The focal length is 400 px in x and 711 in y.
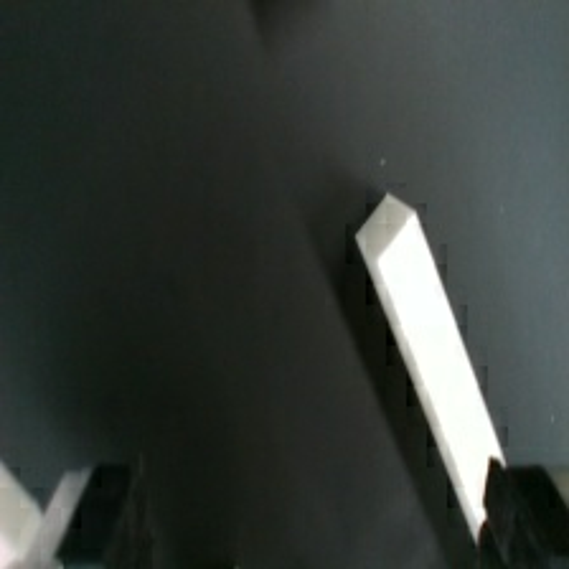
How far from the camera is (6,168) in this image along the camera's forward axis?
0.173 meters

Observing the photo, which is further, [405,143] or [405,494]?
[405,494]

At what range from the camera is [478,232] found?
0.696 ft

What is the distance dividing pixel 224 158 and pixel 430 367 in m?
0.110

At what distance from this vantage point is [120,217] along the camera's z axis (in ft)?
0.601

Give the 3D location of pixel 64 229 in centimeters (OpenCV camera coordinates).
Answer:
(-10.0, -1.3, 18.0)

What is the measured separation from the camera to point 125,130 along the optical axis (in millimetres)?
178

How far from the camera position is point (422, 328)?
0.596 ft

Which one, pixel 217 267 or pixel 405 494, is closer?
pixel 217 267

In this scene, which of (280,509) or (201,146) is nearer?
(201,146)

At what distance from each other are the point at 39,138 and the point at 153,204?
4.9cm

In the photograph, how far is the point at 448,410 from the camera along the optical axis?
0.191 metres

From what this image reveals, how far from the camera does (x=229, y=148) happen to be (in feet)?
0.611

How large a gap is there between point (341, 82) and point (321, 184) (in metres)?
0.028

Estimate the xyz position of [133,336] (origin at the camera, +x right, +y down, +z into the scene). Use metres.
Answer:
(-0.074, 0.015, 0.192)

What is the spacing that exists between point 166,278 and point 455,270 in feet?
0.487

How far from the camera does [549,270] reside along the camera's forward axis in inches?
8.76

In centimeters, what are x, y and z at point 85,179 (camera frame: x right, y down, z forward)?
(-9.0, -2.5, 17.9)

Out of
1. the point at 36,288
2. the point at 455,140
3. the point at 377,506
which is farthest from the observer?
the point at 377,506

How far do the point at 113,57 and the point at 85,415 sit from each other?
0.313 feet

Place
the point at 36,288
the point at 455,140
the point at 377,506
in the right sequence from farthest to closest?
the point at 377,506, the point at 455,140, the point at 36,288

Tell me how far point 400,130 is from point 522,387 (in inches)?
4.50

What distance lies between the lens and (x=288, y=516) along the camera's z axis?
0.717 ft
